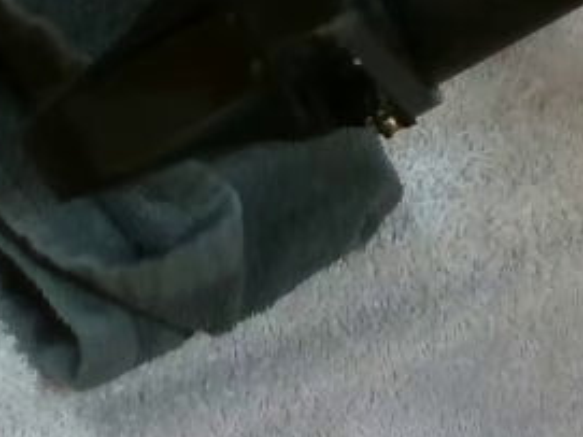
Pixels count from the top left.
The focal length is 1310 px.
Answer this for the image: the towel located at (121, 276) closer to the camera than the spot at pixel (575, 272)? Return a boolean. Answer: True
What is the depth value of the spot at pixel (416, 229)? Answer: It's roughly 460 mm from the lens.
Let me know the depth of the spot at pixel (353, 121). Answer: The depth is 312 mm.
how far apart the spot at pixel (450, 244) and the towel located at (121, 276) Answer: Roughly 139 mm.
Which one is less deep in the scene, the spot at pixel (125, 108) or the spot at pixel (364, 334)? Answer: Closer: the spot at pixel (125, 108)
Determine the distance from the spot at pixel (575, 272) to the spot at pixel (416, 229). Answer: It comes to 73 mm.
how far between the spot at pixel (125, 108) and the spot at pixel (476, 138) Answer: The distance is about 219 mm.
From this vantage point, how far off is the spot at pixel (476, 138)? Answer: Approximately 486 mm.
